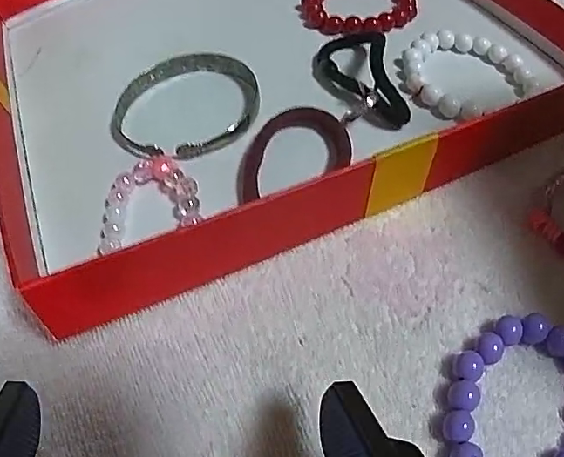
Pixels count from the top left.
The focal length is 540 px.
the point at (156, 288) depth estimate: 16 centimetres
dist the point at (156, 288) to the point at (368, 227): 7 centimetres
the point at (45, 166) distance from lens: 21 centimetres
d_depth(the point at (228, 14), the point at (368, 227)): 9 centimetres
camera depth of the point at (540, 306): 16 centimetres
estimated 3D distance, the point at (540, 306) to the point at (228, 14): 21 centimetres
